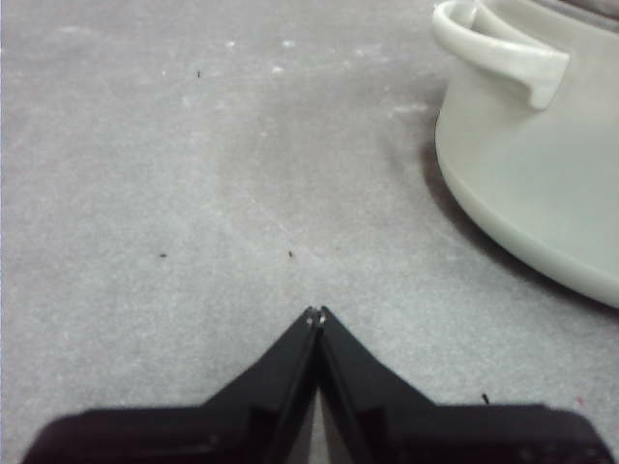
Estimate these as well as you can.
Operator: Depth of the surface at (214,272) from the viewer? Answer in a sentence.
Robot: The distance from the camera to the surface at (214,272) is 24.1 centimetres.
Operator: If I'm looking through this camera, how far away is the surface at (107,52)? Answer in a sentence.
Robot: The surface at (107,52) has a depth from the camera of 45.2 centimetres.
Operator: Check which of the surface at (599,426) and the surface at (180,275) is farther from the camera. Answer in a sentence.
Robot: In terms of distance to the camera, between the surface at (599,426) and the surface at (180,275) the larger belongs to the surface at (180,275).
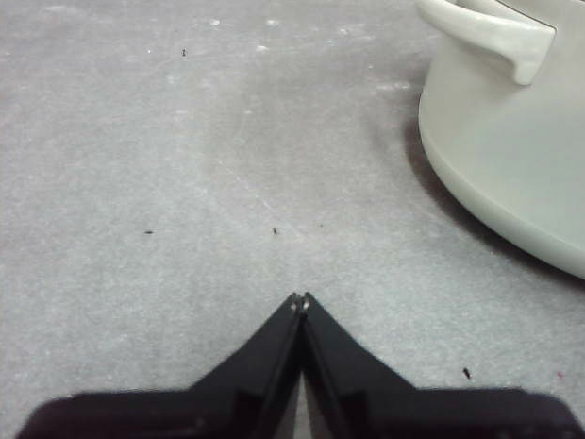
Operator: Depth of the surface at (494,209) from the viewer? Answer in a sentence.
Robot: The distance from the camera to the surface at (494,209) is 22.0 centimetres.
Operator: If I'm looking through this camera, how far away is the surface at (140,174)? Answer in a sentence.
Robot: The surface at (140,174) has a depth from the camera of 28.5 centimetres.
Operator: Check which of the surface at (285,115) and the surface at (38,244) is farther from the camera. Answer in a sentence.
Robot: In terms of distance to the camera, between the surface at (285,115) and the surface at (38,244) the larger belongs to the surface at (285,115).
